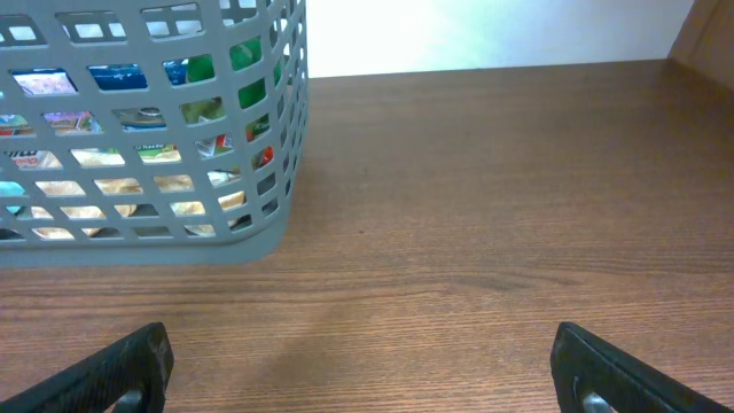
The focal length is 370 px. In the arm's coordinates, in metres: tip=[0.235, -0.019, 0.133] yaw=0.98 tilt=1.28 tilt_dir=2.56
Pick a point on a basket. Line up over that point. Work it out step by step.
Basket: pixel (172, 248)
Where the gripper would land: below the image
Gap right in the image ≈ -0.158 m
Gap up in the image ≈ 0.152 m
Image right, in the arm's axes = (cos(yaw), sin(yaw)) = (cos(0.98), sin(0.98)) = (0.557, 0.830)
Image up, in the arm's axes = (-sin(yaw), cos(yaw)) = (-0.830, 0.557)
Move = gap right × image right + gap up × image up = -0.158 × (0.557, 0.830) + 0.152 × (-0.830, 0.557) = (-0.214, -0.046) m
Goal = tip + move = (0.235, -0.019) + (-0.214, -0.046) = (0.021, -0.065) m
Distance to move = √((-0.214)² + (-0.046)²) = 0.219 m
Lined up already (within 0.02 m)? 0.219 ≥ 0.02, so no
